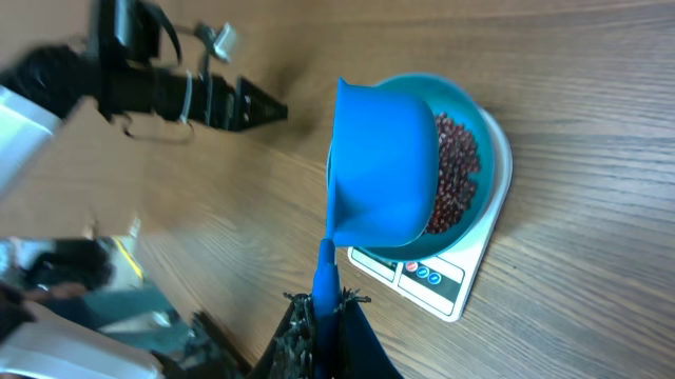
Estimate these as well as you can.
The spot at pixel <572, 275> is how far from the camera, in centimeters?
About 29.9 cm.
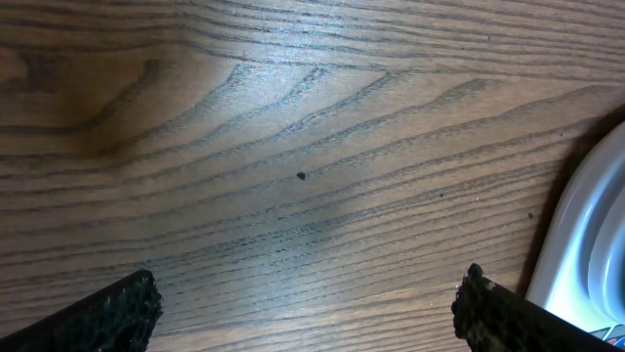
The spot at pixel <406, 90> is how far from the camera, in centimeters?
About 14.4 cm.
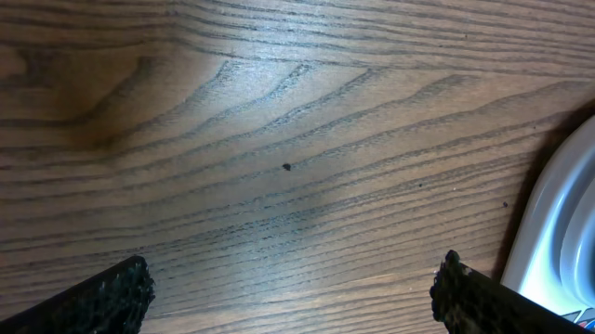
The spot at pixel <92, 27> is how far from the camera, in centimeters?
About 10.4 cm.
